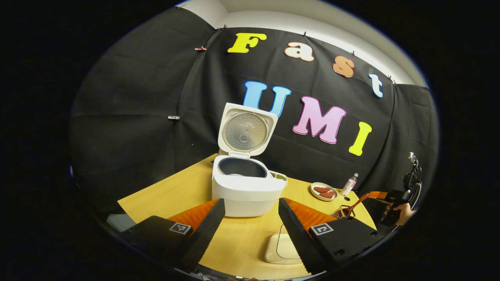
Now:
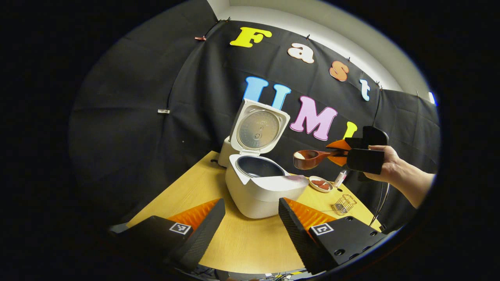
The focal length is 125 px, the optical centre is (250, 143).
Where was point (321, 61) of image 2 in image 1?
[322, 58]
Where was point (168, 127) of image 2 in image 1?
[178, 132]
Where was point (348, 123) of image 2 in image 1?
[360, 123]
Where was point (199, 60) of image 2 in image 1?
[202, 70]
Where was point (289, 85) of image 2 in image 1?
[288, 86]
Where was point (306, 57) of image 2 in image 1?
[305, 56]
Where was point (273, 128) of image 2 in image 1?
[260, 131]
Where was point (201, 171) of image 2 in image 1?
[196, 171]
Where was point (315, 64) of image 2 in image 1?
[315, 62]
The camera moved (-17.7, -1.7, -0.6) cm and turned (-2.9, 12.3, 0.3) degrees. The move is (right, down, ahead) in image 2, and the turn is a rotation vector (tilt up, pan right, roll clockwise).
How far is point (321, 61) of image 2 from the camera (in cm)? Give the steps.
Same point in image 1: (322, 58)
Lens distortion: too large to triangulate
Depth ~ 71.2 cm
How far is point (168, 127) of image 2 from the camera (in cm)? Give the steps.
Same point in image 1: (178, 132)
Lens distortion: too large to triangulate
Depth ~ 76.2 cm
